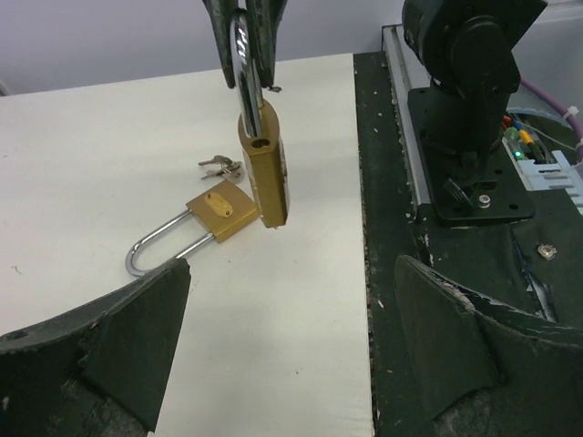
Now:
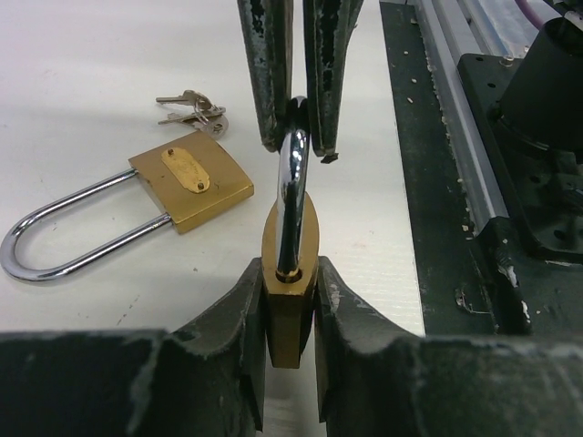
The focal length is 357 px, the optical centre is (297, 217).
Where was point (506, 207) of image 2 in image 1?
[429, 196]
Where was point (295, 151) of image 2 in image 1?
moved
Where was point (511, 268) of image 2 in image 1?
[426, 235]
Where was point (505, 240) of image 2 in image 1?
[424, 218]
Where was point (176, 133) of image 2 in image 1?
[212, 183]
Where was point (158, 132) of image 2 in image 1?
[201, 184]
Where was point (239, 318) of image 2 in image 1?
on the gripper
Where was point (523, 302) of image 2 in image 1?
[430, 254]
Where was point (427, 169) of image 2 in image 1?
[384, 179]
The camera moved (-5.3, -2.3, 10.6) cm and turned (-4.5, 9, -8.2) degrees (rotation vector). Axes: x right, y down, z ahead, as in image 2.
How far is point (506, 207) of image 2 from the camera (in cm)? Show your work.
Match in image 1: (429, 196)
Lens distortion: small
Without the rotation = (429, 196) rotated by (4.5, -9, 8.2) degrees = (372, 184)
Shift in x = 372 - 506 = -134 px
Pixels from centre = 372 - 297 = 75 px
Depth = (focal length · move right - pixels from centre · move ahead) / shift = (357 · (-5.3) - 75 · 10.6) / (-134) = (-1892.1 - 795) / (-134) = -2687.1 / (-134) = 20.1 cm
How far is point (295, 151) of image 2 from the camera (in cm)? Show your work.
Match in image 1: it moved, so can't triangulate
Depth ≈ 8.1 cm
